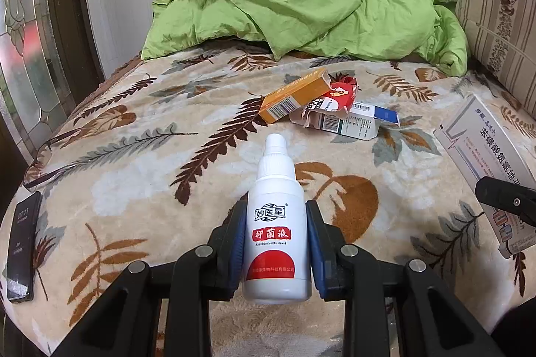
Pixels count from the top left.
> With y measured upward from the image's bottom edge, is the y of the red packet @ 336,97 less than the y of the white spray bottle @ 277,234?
no
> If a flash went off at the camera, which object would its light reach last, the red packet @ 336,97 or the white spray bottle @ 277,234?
the red packet
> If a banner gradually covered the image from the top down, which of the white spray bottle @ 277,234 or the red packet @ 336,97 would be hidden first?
the red packet
